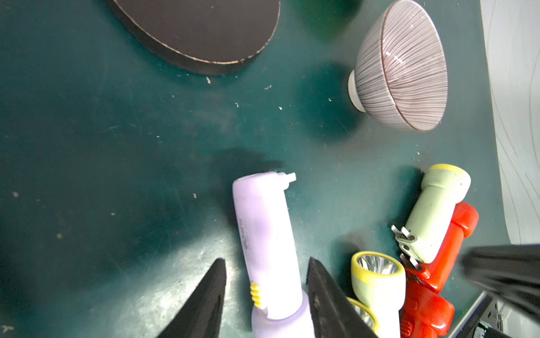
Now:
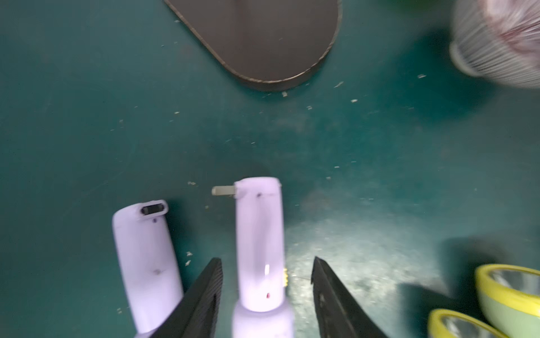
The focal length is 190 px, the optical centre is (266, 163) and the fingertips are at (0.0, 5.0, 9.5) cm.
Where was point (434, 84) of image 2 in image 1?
[336, 109]
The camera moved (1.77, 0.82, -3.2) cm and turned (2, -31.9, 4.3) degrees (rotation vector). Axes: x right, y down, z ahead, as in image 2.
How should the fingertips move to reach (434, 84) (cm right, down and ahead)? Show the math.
In image 1: (336, 109)
Lens distortion: small
Without the rotation = (336, 109) rotated by (-2, 31.9, -4.3) degrees = (500, 78)
Parallax in x = 500 - 434 = 66 px
Pixels from centre = 500 - 266 = 234 px
Depth = (focal length * move right - pixels from centre * move ahead) / parallax = (190 * 1.77 - 234 * (-3.2)) / 66 = (336.3 - (-748.8)) / 66 = 1085.1 / 66 = 16.4 cm
Right of the camera ≈ 14.6 cm
Down from the camera ≈ -6.4 cm
From the fingertips = (right, down, depth) - fingertips = (14.6, -6.4, 16.4) - (0.0, 5.0, 9.5) = (14.6, -11.4, 6.9) cm
Between the fingers? no
